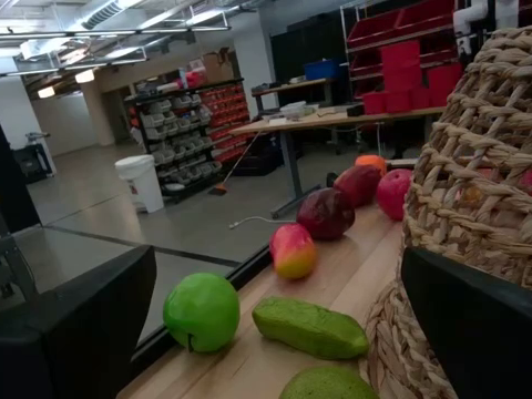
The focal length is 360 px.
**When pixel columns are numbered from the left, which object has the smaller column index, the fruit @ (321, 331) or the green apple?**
the green apple

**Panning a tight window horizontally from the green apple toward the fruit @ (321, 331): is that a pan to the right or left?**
right

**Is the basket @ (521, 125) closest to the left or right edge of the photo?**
right

